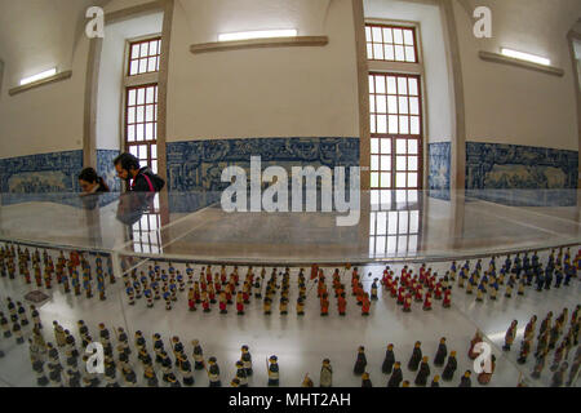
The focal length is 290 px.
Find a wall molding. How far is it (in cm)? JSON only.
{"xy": [260, 44], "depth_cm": 495.4}
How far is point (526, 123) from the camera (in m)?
4.857
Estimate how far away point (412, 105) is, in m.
5.634
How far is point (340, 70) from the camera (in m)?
4.971
